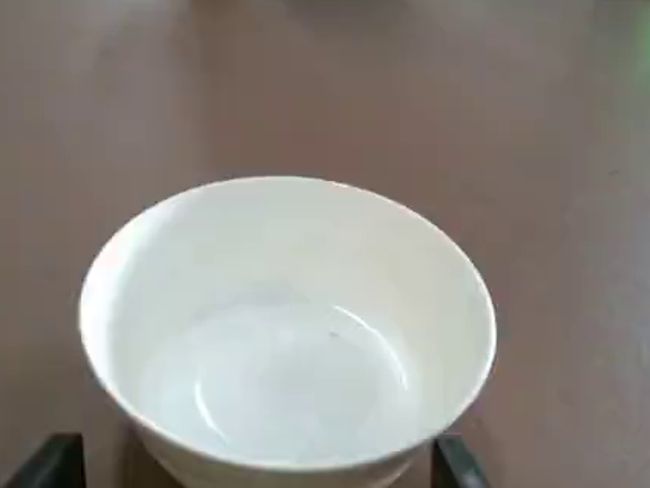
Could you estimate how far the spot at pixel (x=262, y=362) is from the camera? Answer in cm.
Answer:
19.7 cm
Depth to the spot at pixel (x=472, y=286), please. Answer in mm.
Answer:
179 mm
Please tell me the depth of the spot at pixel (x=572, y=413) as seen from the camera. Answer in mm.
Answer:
206 mm
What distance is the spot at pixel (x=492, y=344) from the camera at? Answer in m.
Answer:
0.160 m
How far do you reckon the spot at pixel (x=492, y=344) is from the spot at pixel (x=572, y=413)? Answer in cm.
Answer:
6.8 cm
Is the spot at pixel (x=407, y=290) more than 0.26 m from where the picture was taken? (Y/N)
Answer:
N
